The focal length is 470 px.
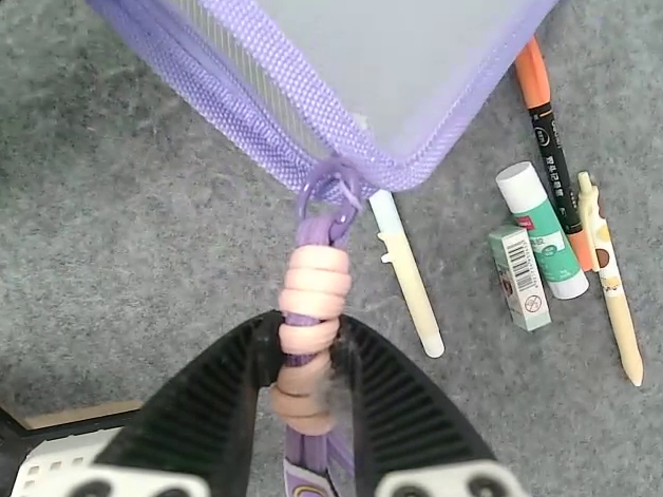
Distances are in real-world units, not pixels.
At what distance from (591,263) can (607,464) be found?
145mm

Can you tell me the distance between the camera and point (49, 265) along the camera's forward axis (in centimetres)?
24.3

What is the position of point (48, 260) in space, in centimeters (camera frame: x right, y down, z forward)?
(-14.2, 0.6, 24.3)

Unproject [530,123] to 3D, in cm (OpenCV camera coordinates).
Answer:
(11.1, -7.0, 26.6)

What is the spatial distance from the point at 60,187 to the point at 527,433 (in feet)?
0.993

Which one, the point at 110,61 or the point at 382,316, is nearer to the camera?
the point at 110,61

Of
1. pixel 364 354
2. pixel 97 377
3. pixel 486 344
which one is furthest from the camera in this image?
pixel 486 344

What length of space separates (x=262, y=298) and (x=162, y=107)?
10.9 cm

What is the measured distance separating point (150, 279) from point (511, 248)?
0.194 m

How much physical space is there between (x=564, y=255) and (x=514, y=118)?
0.081m

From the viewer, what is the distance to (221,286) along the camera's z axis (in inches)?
10.12

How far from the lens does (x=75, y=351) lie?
0.254 m

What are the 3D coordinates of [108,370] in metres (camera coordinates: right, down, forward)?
(-0.120, 0.066, 0.258)

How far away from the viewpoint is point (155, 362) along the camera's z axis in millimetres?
261

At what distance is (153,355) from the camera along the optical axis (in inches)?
10.22

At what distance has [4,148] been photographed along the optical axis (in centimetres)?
23.1

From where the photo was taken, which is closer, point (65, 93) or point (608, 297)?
point (65, 93)

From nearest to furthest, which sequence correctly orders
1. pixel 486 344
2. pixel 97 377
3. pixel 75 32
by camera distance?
pixel 75 32 < pixel 97 377 < pixel 486 344

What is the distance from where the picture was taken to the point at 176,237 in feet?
0.817

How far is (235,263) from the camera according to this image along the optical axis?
0.840 feet

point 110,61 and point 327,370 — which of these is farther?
point 110,61

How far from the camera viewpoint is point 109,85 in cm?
23.1

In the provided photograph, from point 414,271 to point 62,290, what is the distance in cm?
18.5
